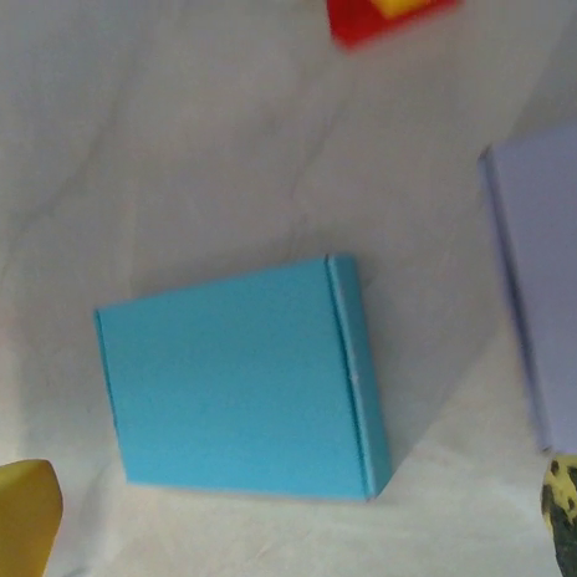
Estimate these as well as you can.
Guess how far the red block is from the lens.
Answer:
24.3 centimetres
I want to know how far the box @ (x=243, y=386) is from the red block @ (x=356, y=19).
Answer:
20.7 centimetres
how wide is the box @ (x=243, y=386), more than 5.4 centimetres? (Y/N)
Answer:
Y
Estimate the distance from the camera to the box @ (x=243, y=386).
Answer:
28.9 centimetres
